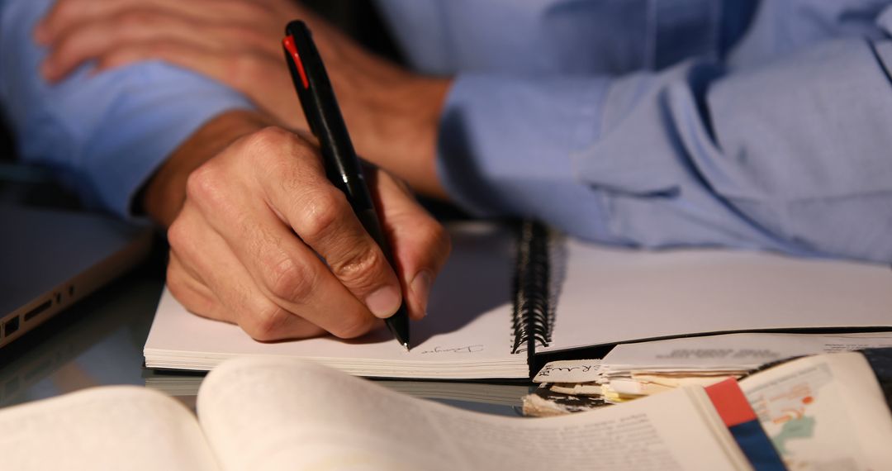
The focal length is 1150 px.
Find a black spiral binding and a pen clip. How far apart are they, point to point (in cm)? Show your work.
Black spiral binding: at (531, 289), depth ≈ 50.0 cm
Pen clip: at (296, 59), depth ≈ 47.5 cm
Difference across the image ≈ 13.8 cm
Depth difference = 50.0 - 47.5 = 2.5 cm
Straight-line distance = sqrt(difference across the image^2 + depth difference^2) = sqrt(13.8^2 + 2.5^2) = 14.0 cm
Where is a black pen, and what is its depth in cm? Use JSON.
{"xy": [335, 145], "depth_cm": 45.4}
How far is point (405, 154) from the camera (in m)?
0.609
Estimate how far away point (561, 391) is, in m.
0.418
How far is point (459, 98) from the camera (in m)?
0.612
